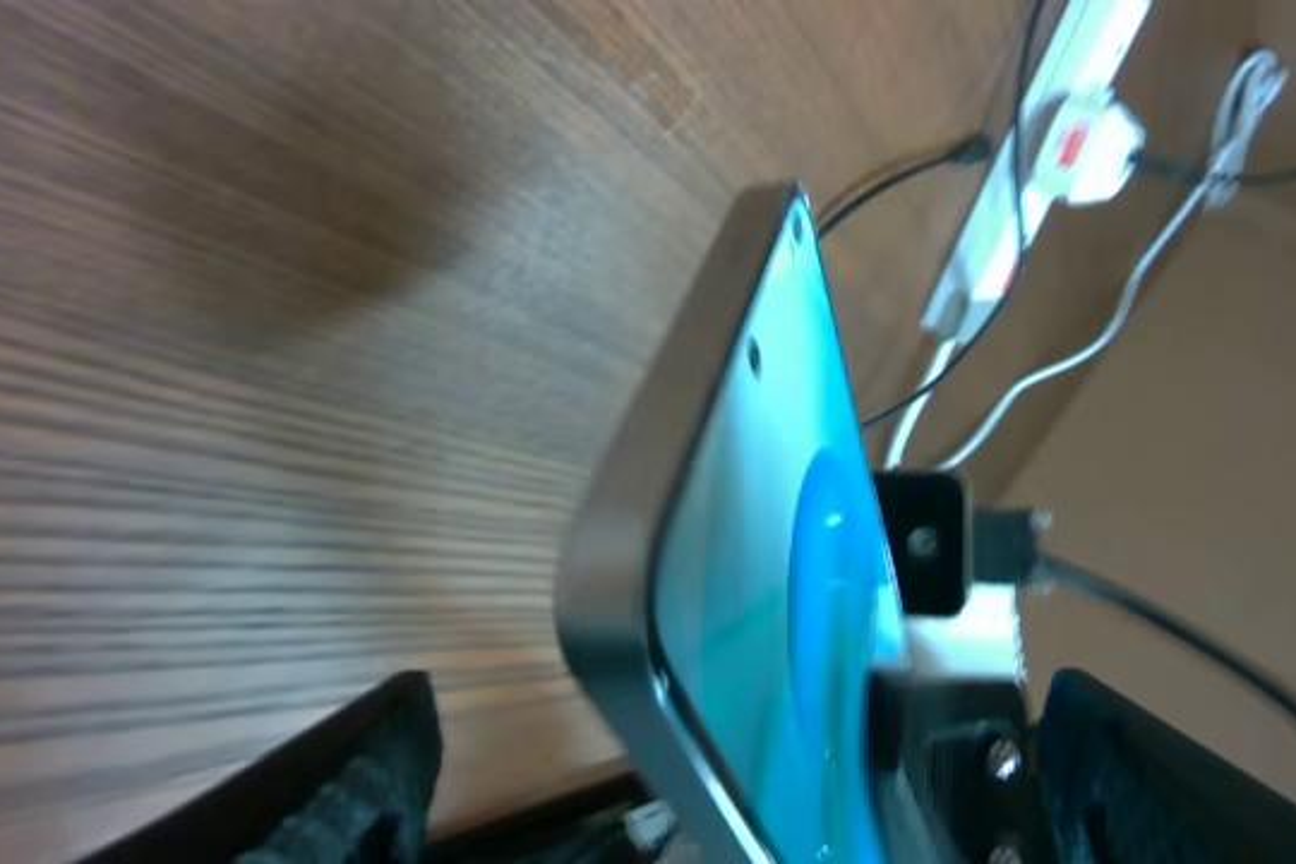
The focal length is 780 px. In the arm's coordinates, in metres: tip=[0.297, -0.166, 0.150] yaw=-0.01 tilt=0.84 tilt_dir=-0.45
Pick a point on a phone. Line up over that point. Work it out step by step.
Phone: at (730, 627)
Where the gripper would land: (737, 708)
Offset right in the picture ≈ -0.005 m
Offset up in the picture ≈ 0.030 m
Picture right, in the arm's axes = (cos(yaw), sin(yaw)) = (cos(-0.01), sin(-0.01)) = (1.000, -0.010)
Picture up, in the arm's axes = (-sin(yaw), cos(yaw)) = (0.010, 1.000)
Move = offset right × picture right + offset up × picture up = -0.005 × (1.000, -0.010) + 0.030 × (0.010, 1.000) = (-0.005, 0.030) m
New position = tip + move = (0.297, -0.166) + (-0.005, 0.030) = (0.292, -0.136) m
Length of the move = √((-0.005)² + 0.030²) = 0.030 m
Already lined up (within 0.02 m)? 0.030 ≥ 0.02, so no
